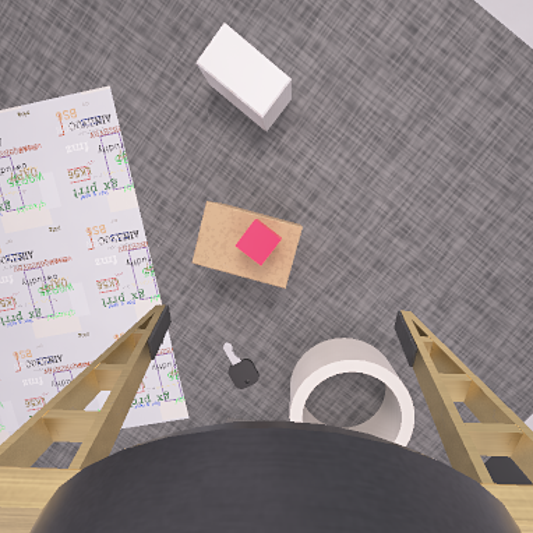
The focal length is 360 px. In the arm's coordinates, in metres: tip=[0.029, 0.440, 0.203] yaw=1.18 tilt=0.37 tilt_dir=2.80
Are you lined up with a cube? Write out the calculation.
Cube: pixel (258, 242)
Where the gripper would land: (287, 259)
Offset right in the picture ≈ -0.019 m
Offset up in the picture ≈ 0.014 m
Picture right, in the arm's axes = (cos(yaw), sin(yaw)) = (cos(1.18), sin(1.18)) = (0.381, 0.925)
Picture up, in the arm's axes = (-sin(yaw), cos(yaw)) = (-0.925, 0.381)
Move = offset right × picture right + offset up × picture up = -0.019 × (0.381, 0.925) + 0.014 × (-0.925, 0.381) = (-0.020, -0.012) m
Goal = tip + move = (0.029, 0.440) + (-0.020, -0.012) = (0.009, 0.428) m
Distance to move = √((-0.020)² + (-0.012)²) = 0.023 m
Lined up (within 0.02 m)? 0.023 ≥ 0.02, so no
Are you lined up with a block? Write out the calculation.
Block: pixel (246, 77)
Where the gripper would land: (287, 259)
Offset right in the picture ≈ -0.032 m
Offset up in the picture ≈ 0.123 m
Picture right, in the arm's axes = (cos(yaw), sin(yaw)) = (cos(1.18), sin(1.18)) = (0.381, 0.925)
Picture up, in the arm's axes = (-sin(yaw), cos(yaw)) = (-0.925, 0.381)
Move = offset right × picture right + offset up × picture up = -0.032 × (0.381, 0.925) + 0.123 × (-0.925, 0.381) = (-0.126, 0.017) m
Goal = tip + move = (0.029, 0.440) + (-0.126, 0.017) = (-0.097, 0.457) m
Distance to move = √((-0.126)² + 0.017²) = 0.127 m
Lined up (within 0.02 m)? 0.127 ≥ 0.02, so no
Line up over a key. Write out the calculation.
Key: pixel (240, 369)
Where the gripper would land: (287, 259)
Offset right in the picture ≈ -0.039 m
Offset up in the picture ≈ -0.107 m
Picture right, in the arm's axes = (cos(yaw), sin(yaw)) = (cos(1.18), sin(1.18)) = (0.381, 0.925)
Picture up, in the arm's axes = (-sin(yaw), cos(yaw)) = (-0.925, 0.381)
Move = offset right × picture right + offset up × picture up = -0.039 × (0.381, 0.925) + (-0.107) × (-0.925, 0.381) = (0.084, -0.077) m
Goal = tip + move = (0.029, 0.440) + (0.084, -0.077) = (0.113, 0.363) m
Distance to move = √(0.084² + (-0.077)²) = 0.114 m
Lined up before moving (within 0.02 m)? 0.114 ≥ 0.02, so no
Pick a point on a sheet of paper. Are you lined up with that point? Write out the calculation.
Sheet of paper: pixel (36, 258)
Where the gripper would land: (287, 259)
Offset right in the picture ≈ -0.223 m
Offset up in the picture ≈ -0.013 m
Picture right, in the arm's axes = (cos(yaw), sin(yaw)) = (cos(1.18), sin(1.18)) = (0.381, 0.925)
Picture up, in the arm's axes = (-sin(yaw), cos(yaw)) = (-0.925, 0.381)
Move = offset right × picture right + offset up × picture up = -0.223 × (0.381, 0.925) + (-0.013) × (-0.925, 0.381) = (-0.073, -0.211) m
Goal = tip + move = (0.029, 0.440) + (-0.073, -0.211) = (-0.044, 0.229) m
Distance to move = √((-0.073)² + (-0.211)²) = 0.223 m
Lined up (within 0.02 m)? 0.223 ≥ 0.02, so no
